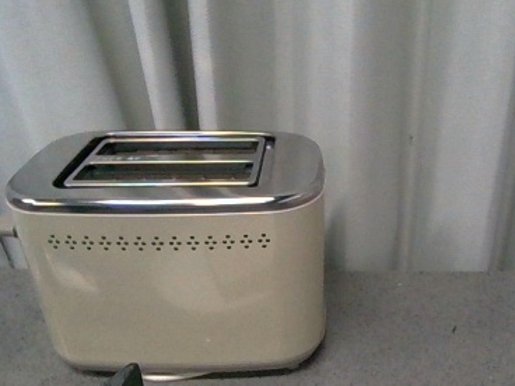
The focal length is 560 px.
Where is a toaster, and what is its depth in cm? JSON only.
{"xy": [172, 244], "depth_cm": 42.1}
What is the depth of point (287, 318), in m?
0.467
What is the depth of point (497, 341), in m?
0.545
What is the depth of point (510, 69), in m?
0.531
